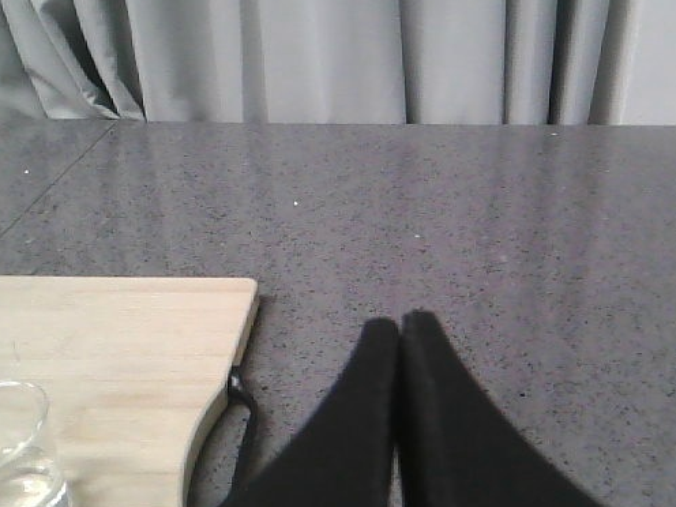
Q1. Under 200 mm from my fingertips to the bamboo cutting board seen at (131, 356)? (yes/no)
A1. no

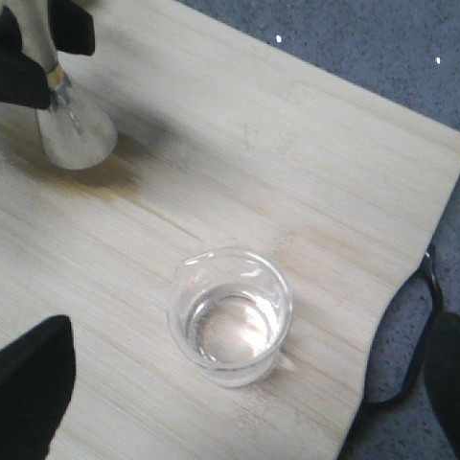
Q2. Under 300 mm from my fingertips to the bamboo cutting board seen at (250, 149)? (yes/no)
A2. yes

